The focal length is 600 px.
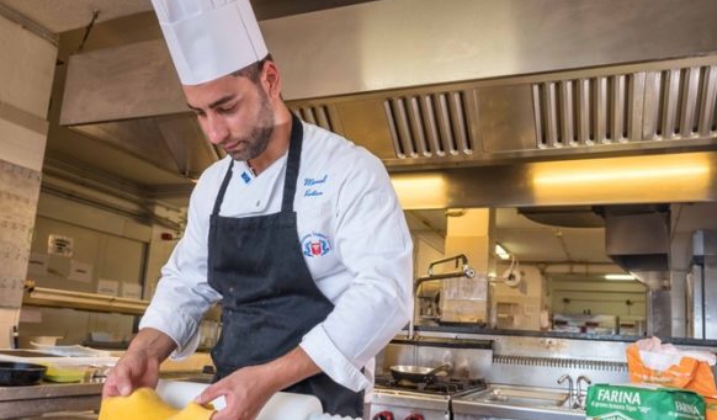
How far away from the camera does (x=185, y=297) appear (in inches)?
59.5

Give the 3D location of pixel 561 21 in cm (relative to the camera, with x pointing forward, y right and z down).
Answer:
(209, 70, -65)

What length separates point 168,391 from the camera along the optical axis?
4.07ft

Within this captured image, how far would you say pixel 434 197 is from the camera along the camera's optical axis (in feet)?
11.8

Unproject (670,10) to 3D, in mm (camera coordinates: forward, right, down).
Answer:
(1953, 1008, -643)

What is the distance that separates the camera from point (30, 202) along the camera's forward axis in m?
3.16

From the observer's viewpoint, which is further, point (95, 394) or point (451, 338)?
point (451, 338)

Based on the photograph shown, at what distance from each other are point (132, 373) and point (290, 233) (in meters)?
0.44

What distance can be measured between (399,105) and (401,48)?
0.99ft

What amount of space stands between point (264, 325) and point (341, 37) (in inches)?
58.8

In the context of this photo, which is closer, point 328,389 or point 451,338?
point 328,389

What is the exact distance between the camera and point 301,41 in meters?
2.56

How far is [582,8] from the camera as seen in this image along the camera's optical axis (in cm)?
207

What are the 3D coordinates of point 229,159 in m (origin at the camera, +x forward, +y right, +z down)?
(1.55, -0.33, -0.13)

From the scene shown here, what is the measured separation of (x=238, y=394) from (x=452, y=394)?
1354mm

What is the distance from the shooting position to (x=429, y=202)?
3.59 metres

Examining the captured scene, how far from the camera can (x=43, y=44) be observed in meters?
3.27

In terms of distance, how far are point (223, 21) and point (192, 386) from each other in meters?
0.81

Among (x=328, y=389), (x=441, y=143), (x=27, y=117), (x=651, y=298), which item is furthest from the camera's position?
(x=651, y=298)

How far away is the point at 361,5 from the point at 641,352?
2.01 metres

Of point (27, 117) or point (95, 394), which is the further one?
point (27, 117)

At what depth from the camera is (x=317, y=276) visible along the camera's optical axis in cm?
133

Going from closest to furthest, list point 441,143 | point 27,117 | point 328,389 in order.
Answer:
point 328,389, point 441,143, point 27,117
